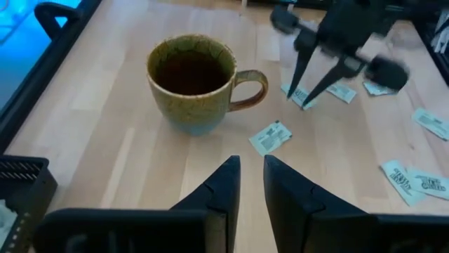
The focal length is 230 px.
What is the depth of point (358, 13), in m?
0.260
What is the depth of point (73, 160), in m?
0.302
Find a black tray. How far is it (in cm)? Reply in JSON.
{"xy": [35, 192], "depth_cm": 23.5}
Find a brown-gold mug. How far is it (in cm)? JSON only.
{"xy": [192, 90], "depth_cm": 33.9}
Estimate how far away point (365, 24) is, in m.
0.262
